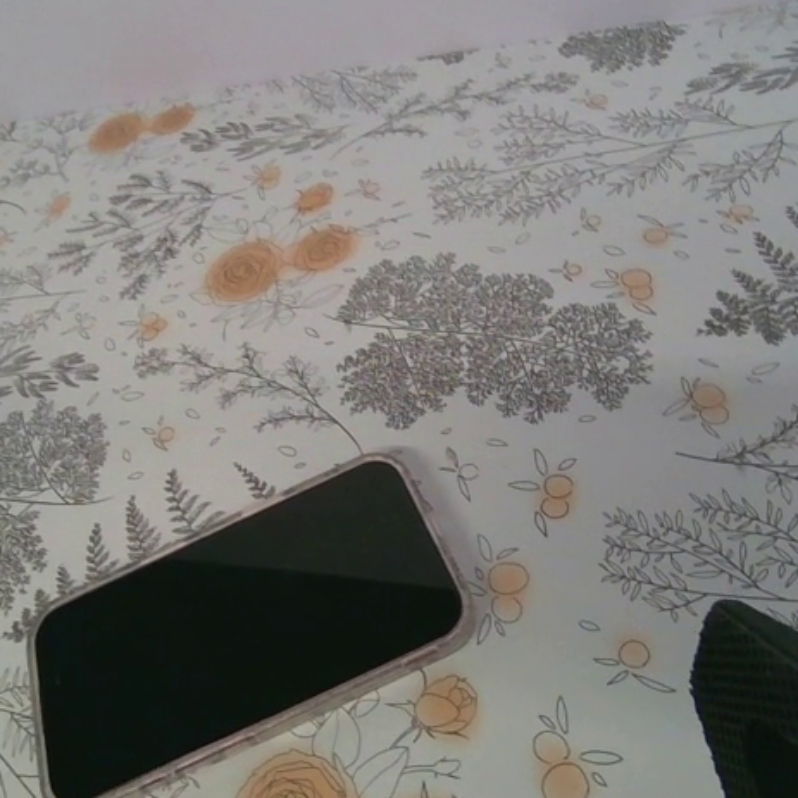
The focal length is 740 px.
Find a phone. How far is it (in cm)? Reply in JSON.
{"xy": [304, 604], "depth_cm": 24.6}
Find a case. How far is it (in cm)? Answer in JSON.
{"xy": [400, 667], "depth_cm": 22.8}
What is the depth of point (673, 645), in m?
0.215
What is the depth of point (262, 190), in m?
0.395
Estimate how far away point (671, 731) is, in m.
0.204
